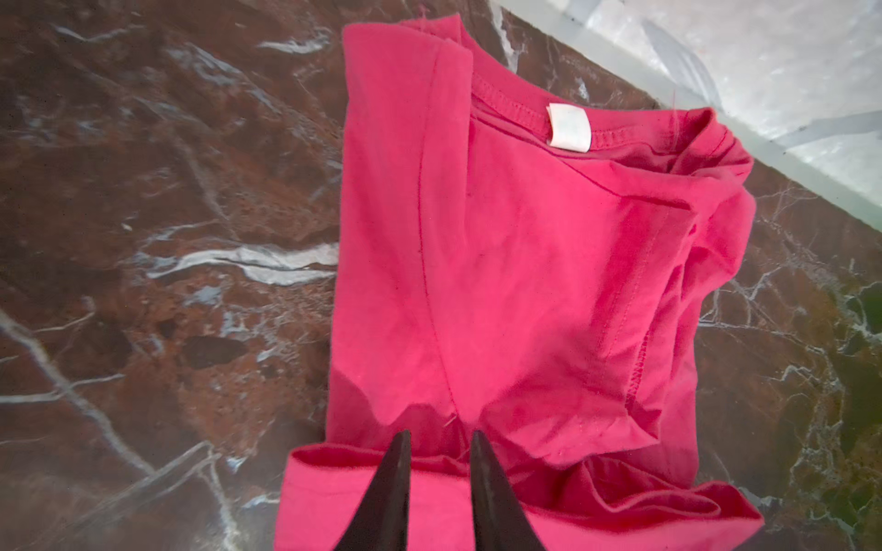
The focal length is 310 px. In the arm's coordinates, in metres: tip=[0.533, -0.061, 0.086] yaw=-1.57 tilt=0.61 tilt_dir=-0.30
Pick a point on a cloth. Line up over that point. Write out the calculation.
Cloth: at (531, 262)
Where the gripper would land: (411, 398)
Error right in the picture ≈ 0.069 m
Error up in the picture ≈ 0.066 m
Picture right, in the arm's axes = (cos(yaw), sin(yaw)) = (cos(-1.57), sin(-1.57)) = (0.001, -1.000)
Picture up, in the arm's axes = (-sin(yaw), cos(yaw)) = (1.000, 0.001)
Move = error right × picture right + error up × picture up = 0.069 × (0.001, -1.000) + 0.066 × (1.000, 0.001) = (0.066, -0.069) m
New position = tip + move = (0.533, -0.061) + (0.066, -0.069) = (0.599, -0.130) m
Length of the move = √(0.066² + (-0.069)²) = 0.095 m
Lined up before the move (within 0.02 m)? 0.095 ≥ 0.02, so no
